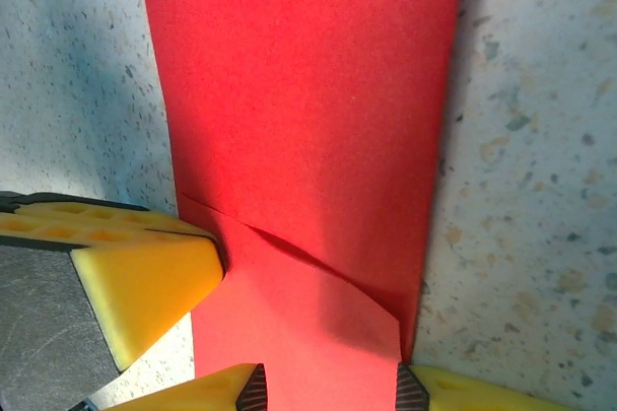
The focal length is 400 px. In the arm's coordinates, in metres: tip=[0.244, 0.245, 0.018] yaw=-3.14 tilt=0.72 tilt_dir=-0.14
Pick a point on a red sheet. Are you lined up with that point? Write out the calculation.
Red sheet: at (302, 93)
Spot straight below the gripper: (359, 361)
Offset right in the picture: about -0.016 m
Offset up in the picture: about 0.064 m
Picture right, in the arm's axes = (cos(yaw), sin(yaw)) = (cos(-3.14), sin(-3.14)) = (-1.000, -0.002)
Picture up, in the arm's axes = (-sin(yaw), cos(yaw)) = (0.002, -1.000)
Move = offset right * picture right + offset up * picture up = -0.016 * (-1.000, -0.002) + 0.064 * (0.002, -1.000) = (0.016, -0.064) m
New position = tip + move = (0.244, 0.245) + (0.016, -0.064) = (0.260, 0.181) m
Length of the move = sqrt(0.016^2 + (-0.064)^2) = 0.066 m
Lined up (within 0.02 m)? 0.066 >= 0.02, so no
